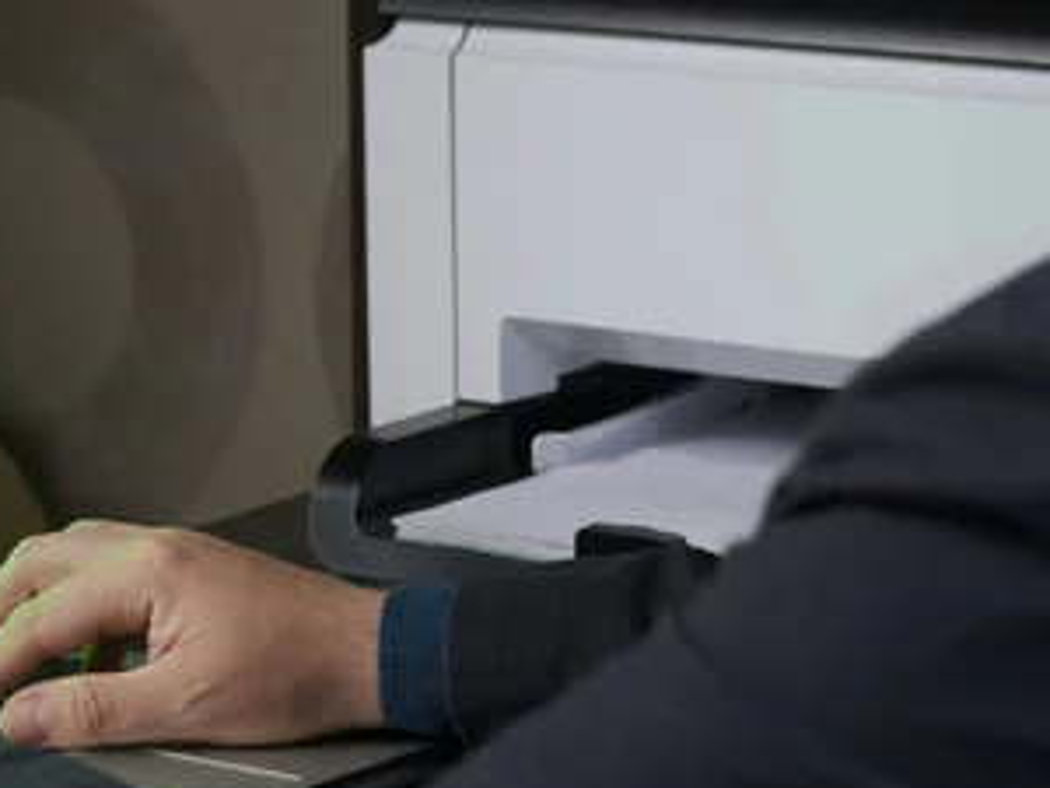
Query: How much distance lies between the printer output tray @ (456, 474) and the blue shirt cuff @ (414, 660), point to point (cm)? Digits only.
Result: 30
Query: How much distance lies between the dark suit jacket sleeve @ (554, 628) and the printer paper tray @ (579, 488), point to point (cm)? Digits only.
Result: 28
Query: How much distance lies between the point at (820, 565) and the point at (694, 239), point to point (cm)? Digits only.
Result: 71
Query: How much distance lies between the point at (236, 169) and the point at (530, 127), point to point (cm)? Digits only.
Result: 58
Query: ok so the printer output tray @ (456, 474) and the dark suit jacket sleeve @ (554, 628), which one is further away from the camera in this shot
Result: printer output tray
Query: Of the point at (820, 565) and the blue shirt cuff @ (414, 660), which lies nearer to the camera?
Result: point at (820, 565)
